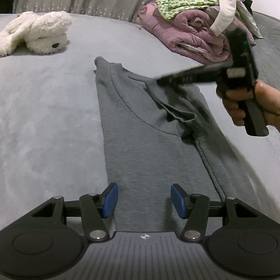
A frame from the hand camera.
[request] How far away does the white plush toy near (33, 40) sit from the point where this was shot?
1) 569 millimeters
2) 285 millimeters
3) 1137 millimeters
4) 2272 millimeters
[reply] 2
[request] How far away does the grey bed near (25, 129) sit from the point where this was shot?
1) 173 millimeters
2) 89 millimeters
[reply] 1
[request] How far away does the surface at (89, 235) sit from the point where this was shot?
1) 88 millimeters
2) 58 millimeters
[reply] 2
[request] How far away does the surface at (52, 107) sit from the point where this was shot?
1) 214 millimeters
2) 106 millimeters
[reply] 1
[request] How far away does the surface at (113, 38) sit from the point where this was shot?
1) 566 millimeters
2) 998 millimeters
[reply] 1
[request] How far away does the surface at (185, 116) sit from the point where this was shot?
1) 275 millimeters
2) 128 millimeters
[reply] 1
